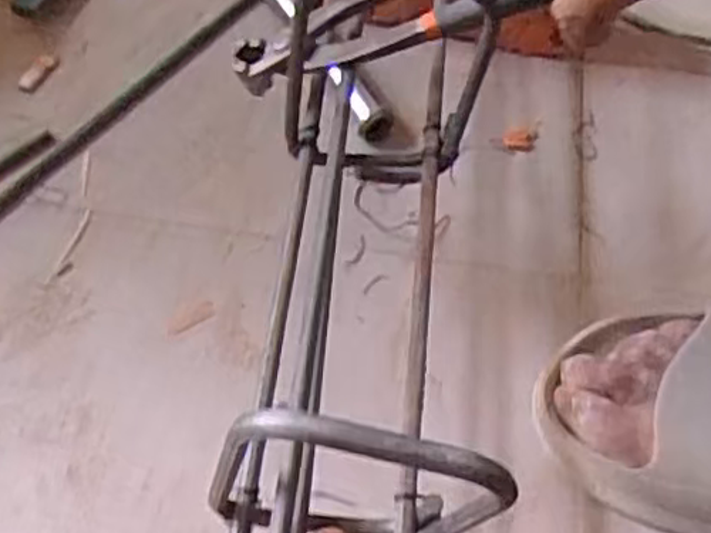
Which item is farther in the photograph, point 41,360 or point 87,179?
point 87,179

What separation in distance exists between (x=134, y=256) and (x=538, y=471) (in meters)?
0.254

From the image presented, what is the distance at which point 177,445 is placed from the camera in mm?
473

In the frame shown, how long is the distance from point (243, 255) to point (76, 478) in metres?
0.157

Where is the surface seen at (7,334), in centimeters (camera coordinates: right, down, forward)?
(-19.3, 3.8, 50.1)

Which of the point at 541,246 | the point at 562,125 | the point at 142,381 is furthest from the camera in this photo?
the point at 562,125

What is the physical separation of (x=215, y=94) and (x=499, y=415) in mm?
272

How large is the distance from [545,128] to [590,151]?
3.3cm

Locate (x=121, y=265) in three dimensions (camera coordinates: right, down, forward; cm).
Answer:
(-13.5, -0.1, 52.6)

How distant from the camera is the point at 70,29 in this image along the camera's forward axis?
0.614 m

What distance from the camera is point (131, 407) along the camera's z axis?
1.580 feet

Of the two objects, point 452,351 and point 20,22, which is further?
point 20,22

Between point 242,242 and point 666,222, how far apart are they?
0.852 ft

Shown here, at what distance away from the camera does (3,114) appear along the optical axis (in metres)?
0.583

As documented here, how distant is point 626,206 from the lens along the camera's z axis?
0.577 meters

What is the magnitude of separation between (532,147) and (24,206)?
0.319 m

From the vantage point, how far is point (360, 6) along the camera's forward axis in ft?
1.435

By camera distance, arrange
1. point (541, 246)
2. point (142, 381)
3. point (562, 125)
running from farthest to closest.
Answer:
point (562, 125) → point (541, 246) → point (142, 381)

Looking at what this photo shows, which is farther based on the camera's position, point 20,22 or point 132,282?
point 20,22

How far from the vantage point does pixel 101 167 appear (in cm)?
56.0

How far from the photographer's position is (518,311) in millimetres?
524

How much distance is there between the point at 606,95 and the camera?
0.604 m

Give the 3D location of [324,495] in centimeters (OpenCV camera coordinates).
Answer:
(-1.6, 11.6, 46.5)
